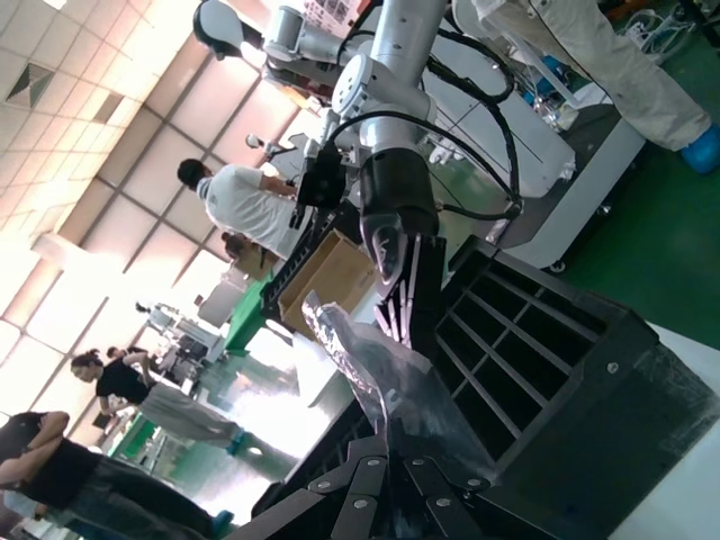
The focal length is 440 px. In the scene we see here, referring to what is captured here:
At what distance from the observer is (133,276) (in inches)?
254.04

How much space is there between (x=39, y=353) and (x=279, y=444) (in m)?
4.87

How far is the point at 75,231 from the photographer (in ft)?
20.73

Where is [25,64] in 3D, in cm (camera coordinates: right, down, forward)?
(-313.1, -191.5, 411.1)

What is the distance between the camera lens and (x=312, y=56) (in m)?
1.35

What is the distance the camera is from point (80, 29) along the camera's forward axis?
440.6 centimetres

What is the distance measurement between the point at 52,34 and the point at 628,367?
5419mm

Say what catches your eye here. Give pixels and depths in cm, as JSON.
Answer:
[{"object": "high panelled ceiling", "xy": [100, 114], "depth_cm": 573.2}]

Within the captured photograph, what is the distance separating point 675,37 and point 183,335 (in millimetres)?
6007

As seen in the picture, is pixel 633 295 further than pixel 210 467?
No

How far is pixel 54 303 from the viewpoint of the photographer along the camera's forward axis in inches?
240.68

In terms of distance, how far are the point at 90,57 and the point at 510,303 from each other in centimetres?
582.5

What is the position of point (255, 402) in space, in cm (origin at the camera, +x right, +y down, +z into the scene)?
(-96.4, 127.1, 417.1)

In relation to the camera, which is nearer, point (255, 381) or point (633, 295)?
point (633, 295)

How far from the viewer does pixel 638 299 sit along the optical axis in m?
1.36

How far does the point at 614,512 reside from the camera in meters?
0.40

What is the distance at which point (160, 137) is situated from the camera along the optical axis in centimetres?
625.8
